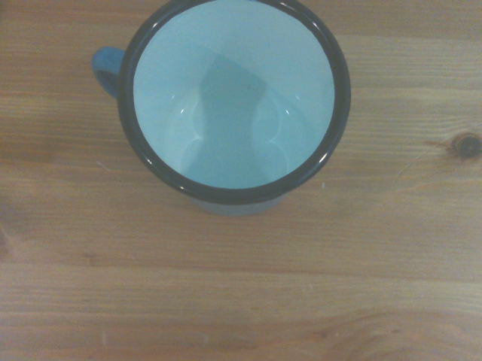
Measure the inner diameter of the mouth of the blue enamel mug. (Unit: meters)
Approx. 0.082 metres
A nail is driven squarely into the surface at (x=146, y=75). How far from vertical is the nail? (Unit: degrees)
Approx. 90 deg
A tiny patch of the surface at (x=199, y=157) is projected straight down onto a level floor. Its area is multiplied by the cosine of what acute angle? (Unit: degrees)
Approx. 7 deg
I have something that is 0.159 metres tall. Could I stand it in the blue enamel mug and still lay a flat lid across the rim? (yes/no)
No
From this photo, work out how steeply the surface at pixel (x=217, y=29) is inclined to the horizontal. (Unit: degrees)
Approx. 88 deg
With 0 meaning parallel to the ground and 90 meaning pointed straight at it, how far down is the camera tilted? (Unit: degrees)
Approx. 77 deg
